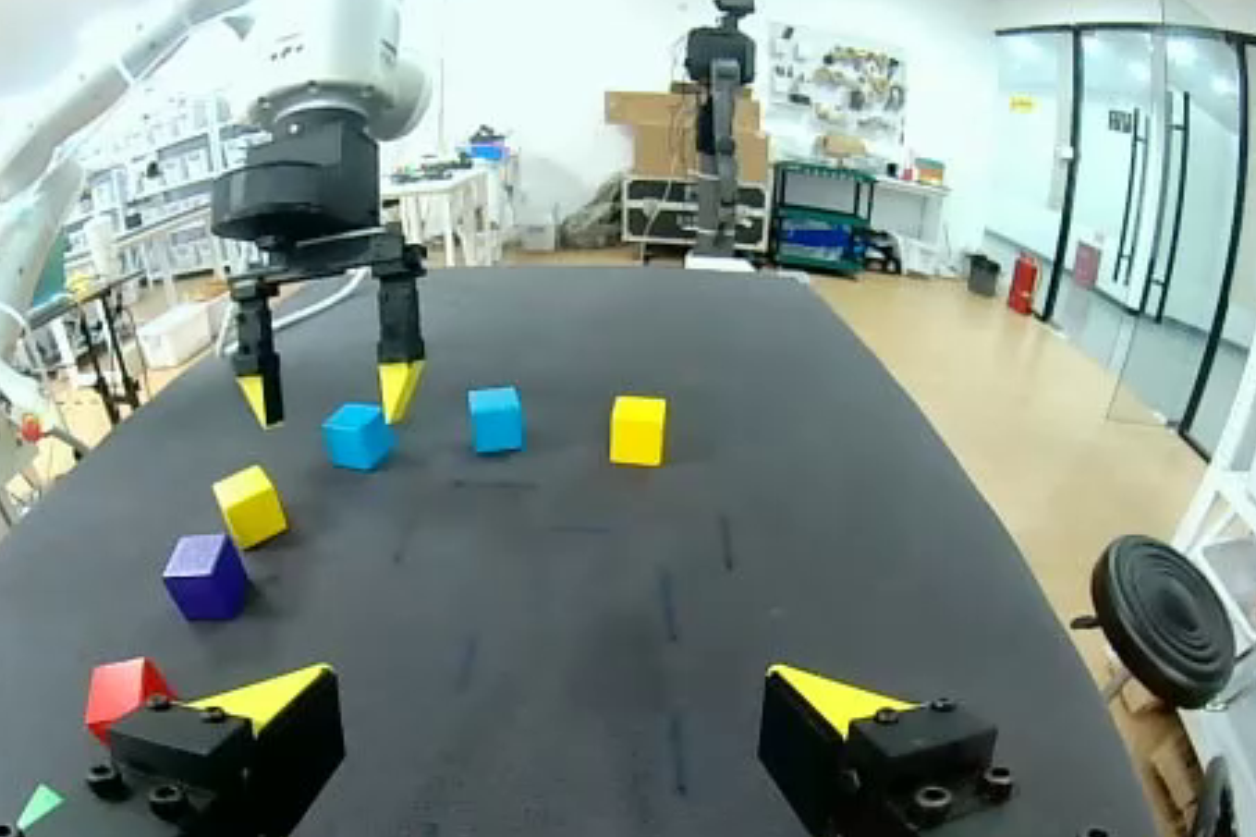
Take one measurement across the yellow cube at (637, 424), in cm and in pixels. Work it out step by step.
Physical size ≈ 4.1 cm
Edge pixels: (637, 397), (637, 467)
Size in pixels = 467 − 397 = 70 px
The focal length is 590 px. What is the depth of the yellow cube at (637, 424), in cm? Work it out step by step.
Distance from the camera = focal length × physical size ÷ size in pixels = 590 × 4.1 ÷ 70 = 34.6 cm
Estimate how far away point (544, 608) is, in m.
0.253
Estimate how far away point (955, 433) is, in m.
1.856
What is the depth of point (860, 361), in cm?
48.0
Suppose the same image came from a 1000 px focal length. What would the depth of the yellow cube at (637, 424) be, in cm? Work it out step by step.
Distance from the camera = focal length × physical size ÷ size in pixels = 1000 × 4.1 ÷ 70 = 58.6 cm
